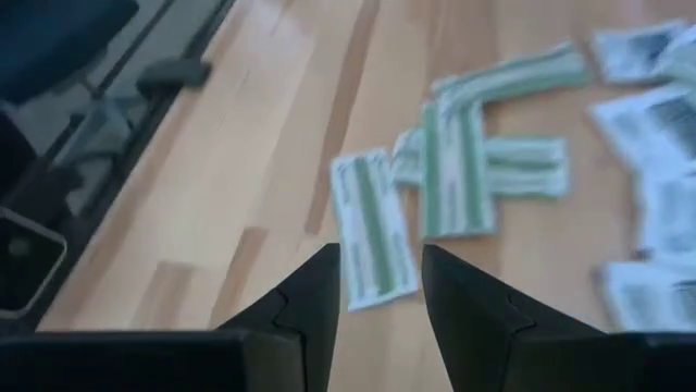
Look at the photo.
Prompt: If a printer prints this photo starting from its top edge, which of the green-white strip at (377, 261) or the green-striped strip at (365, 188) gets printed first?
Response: The green-striped strip.

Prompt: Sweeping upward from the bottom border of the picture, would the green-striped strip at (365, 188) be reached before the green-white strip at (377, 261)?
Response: No.

